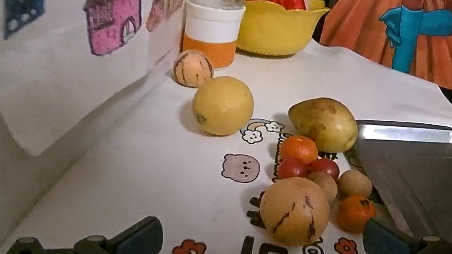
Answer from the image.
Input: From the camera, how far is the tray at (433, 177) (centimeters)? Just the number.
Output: 30.0
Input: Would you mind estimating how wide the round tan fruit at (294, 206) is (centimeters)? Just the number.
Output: 4.3
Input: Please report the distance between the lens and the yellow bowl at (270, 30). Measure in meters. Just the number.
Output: 0.465
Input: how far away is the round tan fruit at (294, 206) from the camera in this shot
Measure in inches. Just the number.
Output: 7.5
